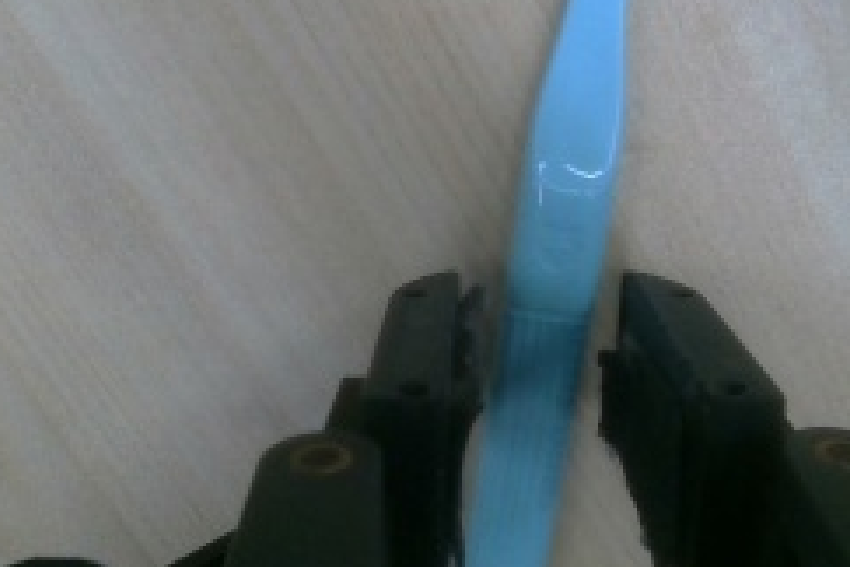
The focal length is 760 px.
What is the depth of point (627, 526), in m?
0.124
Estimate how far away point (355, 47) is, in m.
0.100
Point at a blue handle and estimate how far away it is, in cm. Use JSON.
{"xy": [578, 75], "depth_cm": 9.8}
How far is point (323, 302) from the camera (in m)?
0.112
